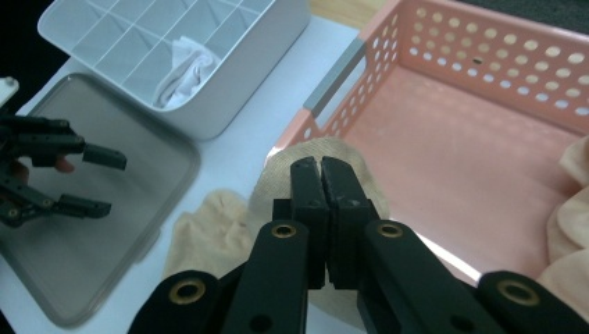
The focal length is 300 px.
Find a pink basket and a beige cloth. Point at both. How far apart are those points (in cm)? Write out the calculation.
Pink basket: at (460, 114), depth ≈ 29.5 cm
Beige cloth: at (563, 277), depth ≈ 20.2 cm
Offset across the image ≈ 12.7 cm
Depth offset = 29.5 - 20.2 = 9.3 cm
Distance = √(offset across the image² + depth offset²) = √(12.7² + 9.3²) = 15.7 cm
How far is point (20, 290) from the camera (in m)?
0.34
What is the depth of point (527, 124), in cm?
27.6
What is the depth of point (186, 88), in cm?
30.2
